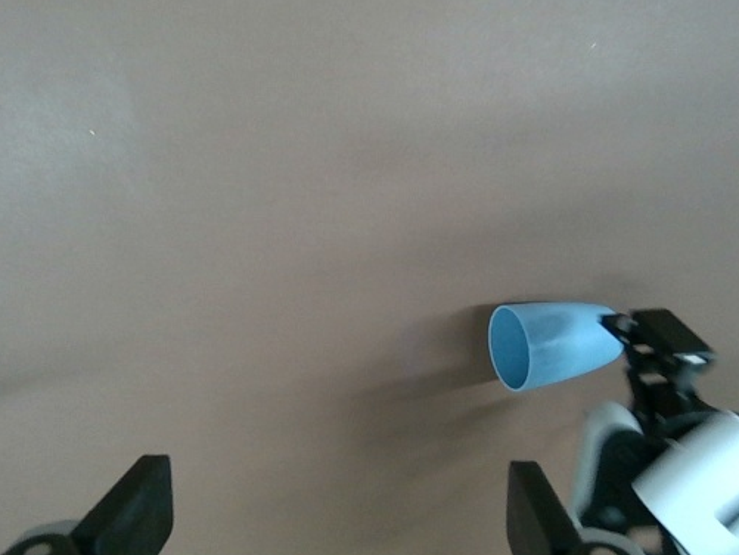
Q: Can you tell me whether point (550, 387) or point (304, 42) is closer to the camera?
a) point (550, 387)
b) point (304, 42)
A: b) point (304, 42)
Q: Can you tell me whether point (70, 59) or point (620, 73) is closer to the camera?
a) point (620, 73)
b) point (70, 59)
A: b) point (70, 59)
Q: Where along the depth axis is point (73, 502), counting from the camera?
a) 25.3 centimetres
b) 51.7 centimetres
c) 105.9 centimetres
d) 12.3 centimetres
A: b) 51.7 centimetres
